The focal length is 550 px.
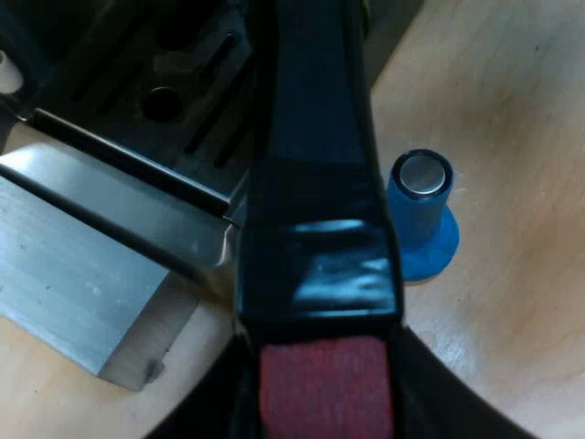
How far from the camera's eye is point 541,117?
311 mm

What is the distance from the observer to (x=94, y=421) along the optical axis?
265 millimetres

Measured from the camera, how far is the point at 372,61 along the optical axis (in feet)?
0.972

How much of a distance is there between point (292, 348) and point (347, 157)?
0.035m

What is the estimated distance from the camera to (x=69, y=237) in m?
0.246

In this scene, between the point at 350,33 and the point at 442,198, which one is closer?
the point at 350,33

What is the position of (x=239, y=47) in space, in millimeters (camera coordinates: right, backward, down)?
(-30, -274, -92)

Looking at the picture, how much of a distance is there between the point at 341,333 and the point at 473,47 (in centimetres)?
29.6

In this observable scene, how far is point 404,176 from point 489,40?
15.9 cm

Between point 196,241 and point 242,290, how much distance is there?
0.159 meters

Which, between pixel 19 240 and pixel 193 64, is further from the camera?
pixel 193 64

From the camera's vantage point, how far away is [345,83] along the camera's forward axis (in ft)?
0.344

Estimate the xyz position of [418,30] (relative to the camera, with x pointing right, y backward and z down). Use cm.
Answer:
(7.3, -34.2, -12.5)

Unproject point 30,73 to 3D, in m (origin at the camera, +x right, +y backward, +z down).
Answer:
(-0.125, -0.259, -0.074)

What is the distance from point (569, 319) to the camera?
26.7 cm

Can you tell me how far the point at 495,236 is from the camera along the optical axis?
28.6 centimetres

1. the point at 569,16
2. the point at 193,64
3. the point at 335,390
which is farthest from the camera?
the point at 569,16

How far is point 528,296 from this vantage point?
27.2 cm

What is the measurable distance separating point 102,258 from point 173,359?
0.213 feet

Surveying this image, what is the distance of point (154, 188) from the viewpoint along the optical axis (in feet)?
0.814

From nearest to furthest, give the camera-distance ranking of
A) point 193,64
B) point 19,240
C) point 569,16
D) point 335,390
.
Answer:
point 335,390 → point 19,240 → point 193,64 → point 569,16

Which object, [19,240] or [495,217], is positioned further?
[495,217]

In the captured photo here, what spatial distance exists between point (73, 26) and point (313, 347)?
25.0 cm
